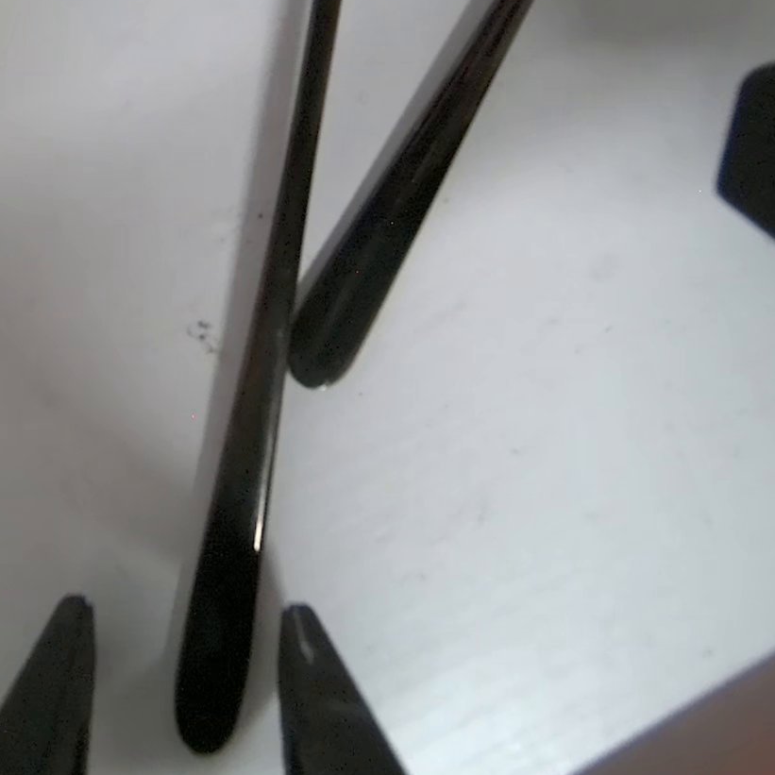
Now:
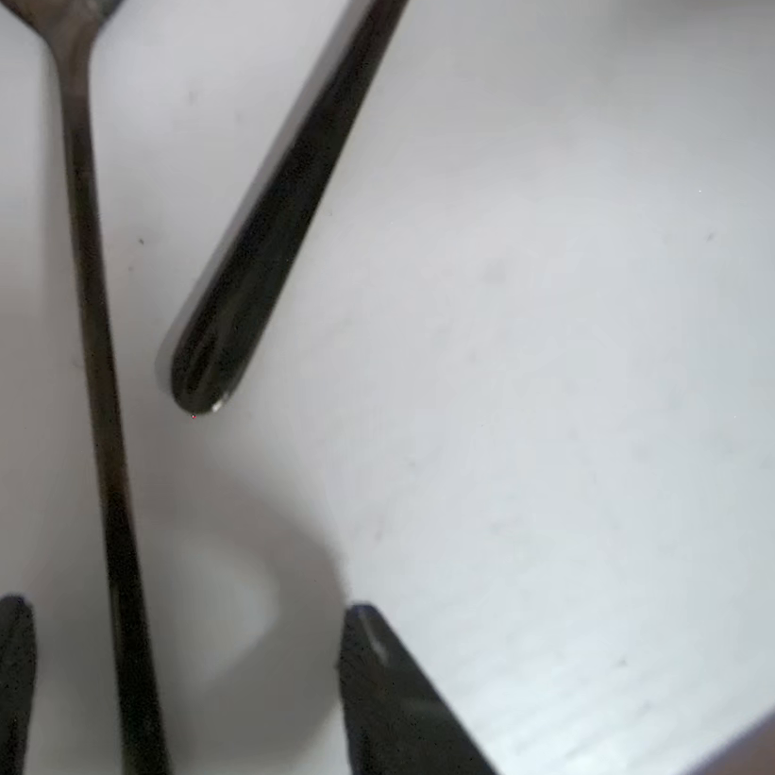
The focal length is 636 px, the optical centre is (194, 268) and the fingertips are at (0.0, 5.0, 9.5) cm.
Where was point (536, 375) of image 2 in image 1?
[638, 369]
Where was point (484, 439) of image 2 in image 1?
[586, 429]
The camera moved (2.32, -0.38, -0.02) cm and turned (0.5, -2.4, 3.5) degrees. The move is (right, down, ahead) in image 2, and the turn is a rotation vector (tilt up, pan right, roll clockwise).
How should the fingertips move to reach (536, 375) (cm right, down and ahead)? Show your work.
In image 1: (638, 369)
Lens distortion: small
Corrected for the turn = (638, 369) rotated by (-0.5, 2.4, -3.5) degrees = (685, 349)
Shift in x = 685 - 536 = 149 px
Pixels from centre = 685 - 194 = 491 px
Depth = (focal length · move right - pixels from centre · move ahead) / shift = (636 · 2.32 - 491 · (-0.02)) / 149 = (1475.52 - (-9.82)) / 149 = 1485.34 / 149 = 10.0 cm
Right of the camera = (x - centre x) · depth / focal length = (536 - 194) · 10.0 / 636 = 5.4 cm
Down from the camera = (y - centre y) · depth / focal length = (375 - 268) · 10.0 / 636 = 1.7 cm
Offset = (right, down, depth) - fingertips = (5.4, 1.7, 10.0) - (0.0, 5.0, 9.5) = (5.4, -3.3, 0.5) cm
Between the fingers? no
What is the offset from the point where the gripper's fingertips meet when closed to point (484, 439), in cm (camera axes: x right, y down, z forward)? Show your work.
In image 1: (586, 429)
Lens distortion: small
Corrected for the turn = (586, 429) rotated by (-0.5, 2.4, -3.5) degrees = (634, 414)
Shift in x = 634 - 484 = 150 px
Pixels from centre = 634 - 194 = 440 px
Depth = (focal length · move right - pixels from centre · move ahead) / shift = (636 · 2.32 - 440 · (-0.02)) / 150 = (1475.52 - (-8.8)) / 150 = 1484.32 / 150 = 9.9 cm
Right of the camera ≈ 4.5 cm
Down from the camera ≈ 2.5 cm
Offset = (right, down, depth) - fingertips = (4.5, 2.5, 9.9) - (0.0, 5.0, 9.5) = (4.5, -2.5, 0.4) cm
Between the fingers? no
